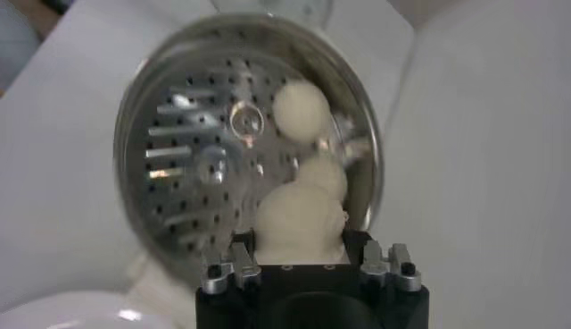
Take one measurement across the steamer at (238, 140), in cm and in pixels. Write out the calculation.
Actual span: about 29.2 cm
Opposite edges: (117, 181), (367, 97)
Span in the image = sqrt((367 - 117)^2 + (181 - 97)^2) = 264 px
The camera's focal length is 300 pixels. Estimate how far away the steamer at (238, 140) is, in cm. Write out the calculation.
Depth = focal length * actual span / span in the image = 300 * 29.2 / 264 = 33.2 cm
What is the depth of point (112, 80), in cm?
43.3
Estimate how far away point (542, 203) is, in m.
0.39
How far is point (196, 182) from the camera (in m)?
0.33
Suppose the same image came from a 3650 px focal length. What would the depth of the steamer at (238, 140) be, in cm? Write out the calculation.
Depth = focal length * actual span / span in the image = 3650 * 29.2 / 264 = 403.7 cm
